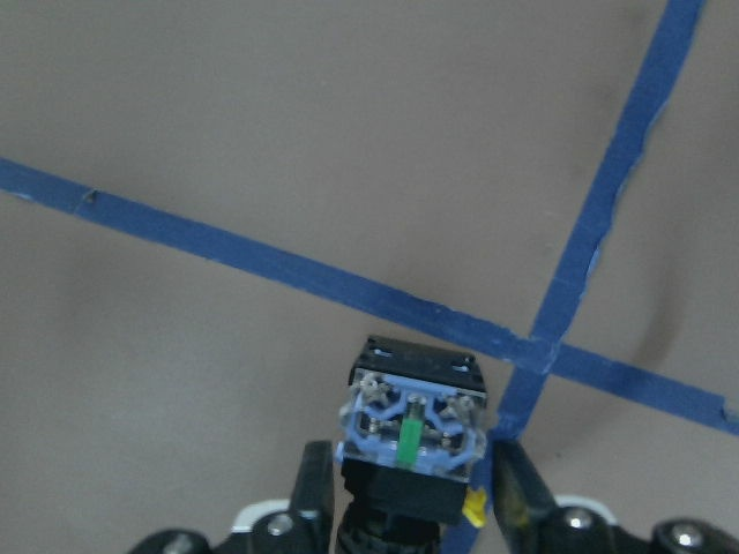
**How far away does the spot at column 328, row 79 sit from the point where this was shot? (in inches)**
5.7 in.

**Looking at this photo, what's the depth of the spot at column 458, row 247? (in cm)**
15.1 cm.

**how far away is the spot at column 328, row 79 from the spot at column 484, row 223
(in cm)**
5.8 cm.

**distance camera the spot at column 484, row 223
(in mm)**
149 mm.

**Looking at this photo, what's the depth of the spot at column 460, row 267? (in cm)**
15.2 cm.

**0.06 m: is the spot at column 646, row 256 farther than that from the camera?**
Yes.

